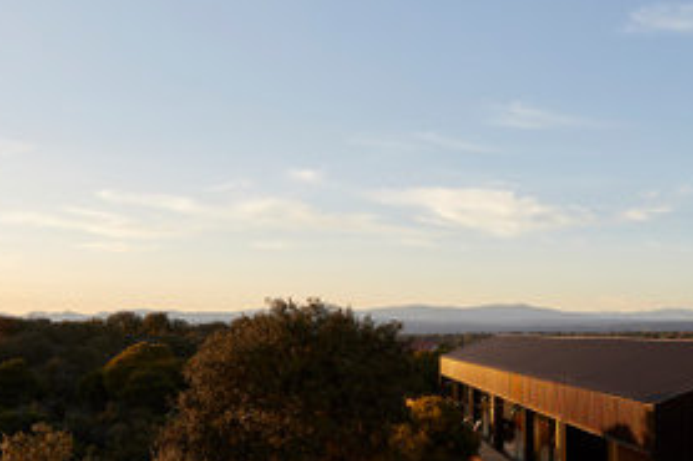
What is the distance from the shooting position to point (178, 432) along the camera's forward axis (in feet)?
78.9

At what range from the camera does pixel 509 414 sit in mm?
34223

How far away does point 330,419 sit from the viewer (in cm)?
2399

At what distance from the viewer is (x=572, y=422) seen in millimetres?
21489

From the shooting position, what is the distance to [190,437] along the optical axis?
23702 mm

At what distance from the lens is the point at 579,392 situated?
70.8 ft

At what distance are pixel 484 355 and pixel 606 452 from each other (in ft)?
44.1

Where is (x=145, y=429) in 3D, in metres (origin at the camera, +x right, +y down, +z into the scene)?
(-9.99, 10.12, 34.16)

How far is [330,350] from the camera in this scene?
82.2ft

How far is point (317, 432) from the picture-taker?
76.8 feet

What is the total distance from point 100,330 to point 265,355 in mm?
49377

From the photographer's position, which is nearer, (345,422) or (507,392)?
(345,422)

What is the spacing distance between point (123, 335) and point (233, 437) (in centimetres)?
4577

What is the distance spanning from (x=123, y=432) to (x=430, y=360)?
22.9 m

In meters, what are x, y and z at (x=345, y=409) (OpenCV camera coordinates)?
(-0.04, 6.51, 24.36)

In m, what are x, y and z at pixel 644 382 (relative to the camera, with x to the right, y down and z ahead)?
(8.82, 4.61, 20.28)

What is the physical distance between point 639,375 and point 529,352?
12894 mm

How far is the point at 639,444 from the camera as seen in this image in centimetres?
1770

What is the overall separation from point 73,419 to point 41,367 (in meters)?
13.9
